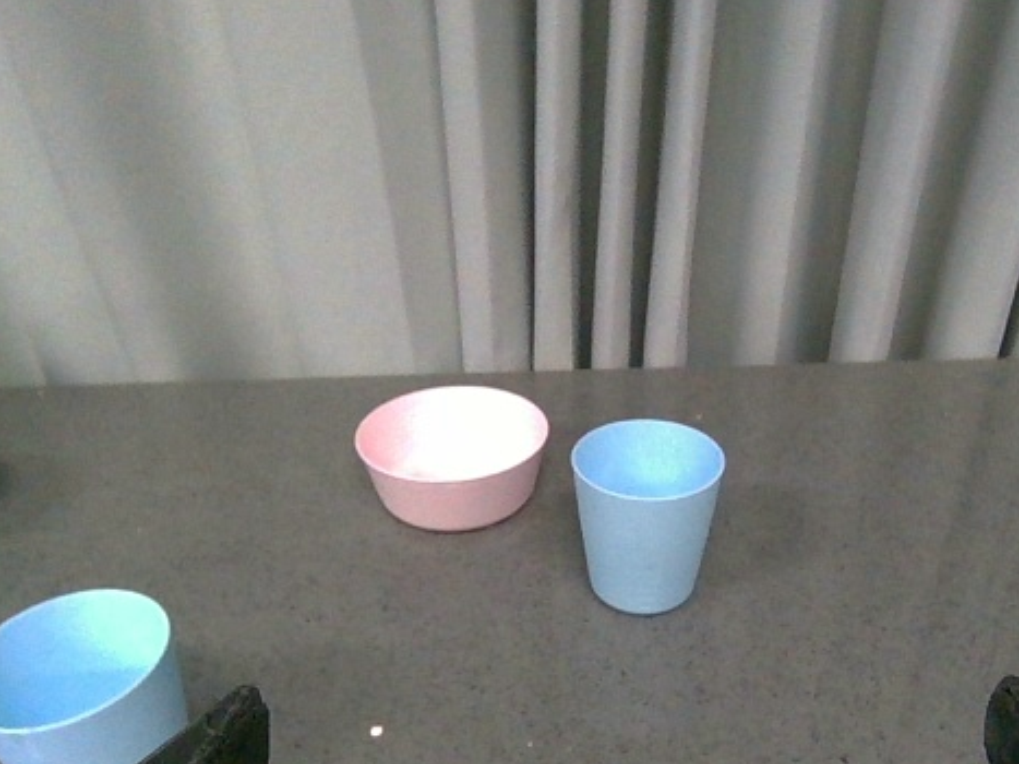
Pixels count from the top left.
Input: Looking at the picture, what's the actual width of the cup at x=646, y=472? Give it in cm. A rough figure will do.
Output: Roughly 6 centimetres.
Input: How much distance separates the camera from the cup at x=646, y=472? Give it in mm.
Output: Roughly 469 millimetres.
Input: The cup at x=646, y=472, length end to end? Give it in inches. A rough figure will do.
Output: Roughly 4 inches.
